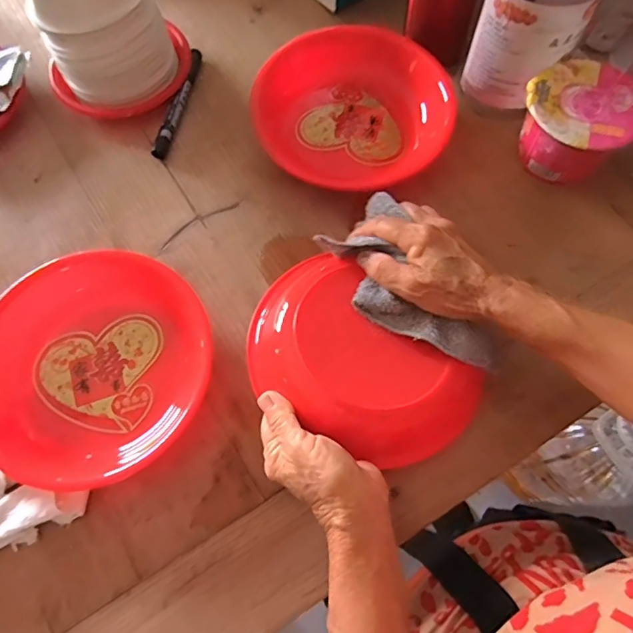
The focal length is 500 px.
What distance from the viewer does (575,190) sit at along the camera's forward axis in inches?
18.82

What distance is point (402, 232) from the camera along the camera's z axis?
381mm

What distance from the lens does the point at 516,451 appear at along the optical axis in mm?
400

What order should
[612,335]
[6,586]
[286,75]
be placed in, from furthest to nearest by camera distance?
[286,75] → [6,586] → [612,335]

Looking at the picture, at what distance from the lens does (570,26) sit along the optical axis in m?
0.413

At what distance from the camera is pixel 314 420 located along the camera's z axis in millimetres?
365

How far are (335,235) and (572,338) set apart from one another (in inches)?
8.81

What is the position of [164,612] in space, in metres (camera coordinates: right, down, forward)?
(-0.111, 0.218, 0.368)

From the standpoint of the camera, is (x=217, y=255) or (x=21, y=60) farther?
(x=21, y=60)

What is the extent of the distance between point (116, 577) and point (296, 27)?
563 mm

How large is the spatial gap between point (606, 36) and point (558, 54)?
90 millimetres

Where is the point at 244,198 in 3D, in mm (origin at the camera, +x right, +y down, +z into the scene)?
(-70, -114, 483)

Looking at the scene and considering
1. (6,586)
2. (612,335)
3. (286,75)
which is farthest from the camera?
(286,75)

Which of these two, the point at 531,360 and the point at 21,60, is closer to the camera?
the point at 531,360

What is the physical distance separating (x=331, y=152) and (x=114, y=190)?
21.7 cm

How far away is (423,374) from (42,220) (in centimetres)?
38.6

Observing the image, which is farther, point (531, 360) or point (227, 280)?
point (227, 280)

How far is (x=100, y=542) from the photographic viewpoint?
0.386 m

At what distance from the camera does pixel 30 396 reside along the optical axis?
1.343 feet

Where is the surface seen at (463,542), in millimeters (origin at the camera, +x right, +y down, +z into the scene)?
(122, 187, 414)

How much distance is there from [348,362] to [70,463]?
228mm

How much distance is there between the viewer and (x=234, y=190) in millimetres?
486

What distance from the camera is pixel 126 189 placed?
49.5cm
